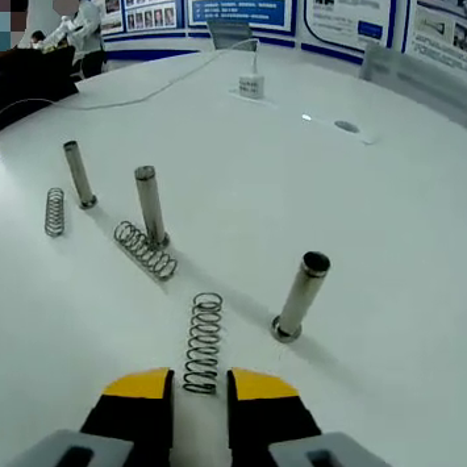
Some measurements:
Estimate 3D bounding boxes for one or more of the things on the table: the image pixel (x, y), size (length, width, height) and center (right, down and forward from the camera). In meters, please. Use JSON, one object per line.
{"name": "metal cylindrical rod", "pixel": [315, 267], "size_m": [0.012, 0.011, 0.058], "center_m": [0.030, 0.033, 0.121]}

